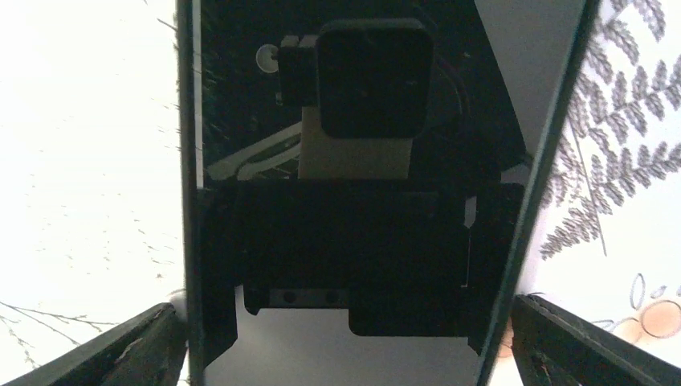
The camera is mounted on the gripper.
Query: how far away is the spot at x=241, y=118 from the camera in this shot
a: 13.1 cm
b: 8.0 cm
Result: b
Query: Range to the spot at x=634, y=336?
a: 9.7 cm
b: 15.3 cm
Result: a
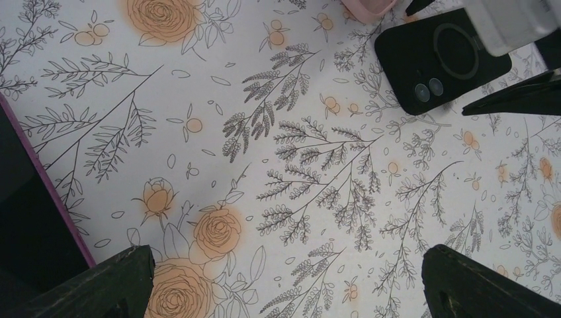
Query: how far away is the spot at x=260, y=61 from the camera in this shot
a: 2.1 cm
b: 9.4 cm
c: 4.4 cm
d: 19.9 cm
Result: d
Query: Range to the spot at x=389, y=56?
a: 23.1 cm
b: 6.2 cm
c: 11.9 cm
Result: a
